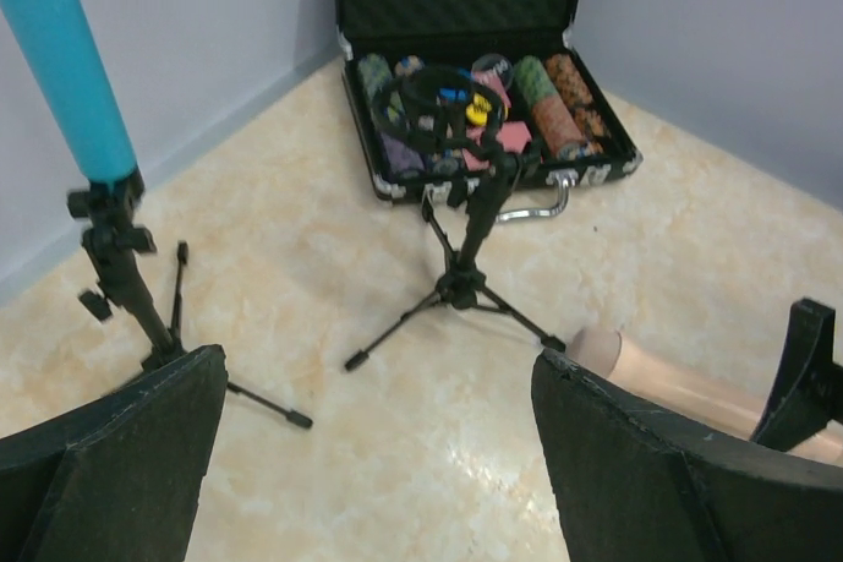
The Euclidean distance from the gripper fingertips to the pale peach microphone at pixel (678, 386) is 0.402m.
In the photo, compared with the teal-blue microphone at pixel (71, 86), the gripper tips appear lower.
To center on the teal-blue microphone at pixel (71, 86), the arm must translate left.
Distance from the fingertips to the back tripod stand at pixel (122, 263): 0.210m.
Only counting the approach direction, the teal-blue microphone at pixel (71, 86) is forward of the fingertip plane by 0.166m.
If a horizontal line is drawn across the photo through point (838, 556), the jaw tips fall above it.
